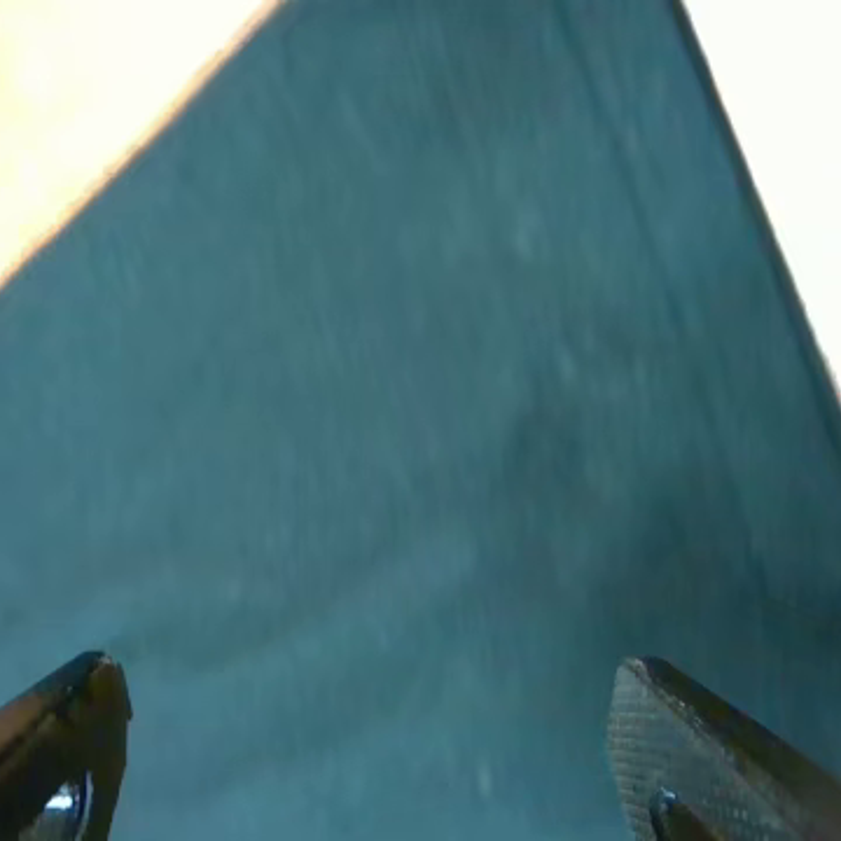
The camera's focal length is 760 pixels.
The dark fabric at <370, 445> sits 3.9 inches from the gripper's fingertips.
